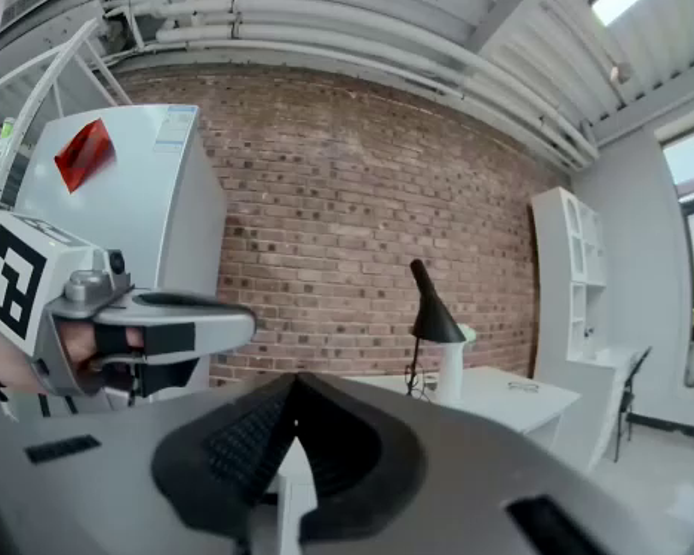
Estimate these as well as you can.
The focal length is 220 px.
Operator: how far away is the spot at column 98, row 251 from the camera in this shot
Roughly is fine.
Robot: That's 0.10 meters.
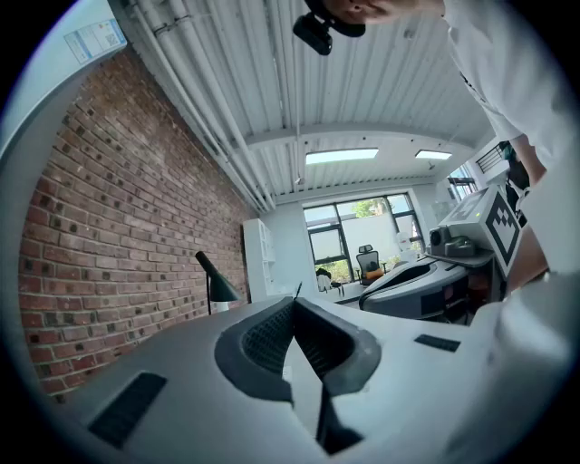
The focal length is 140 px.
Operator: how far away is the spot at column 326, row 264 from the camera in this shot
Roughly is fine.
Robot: That's 3.47 meters.
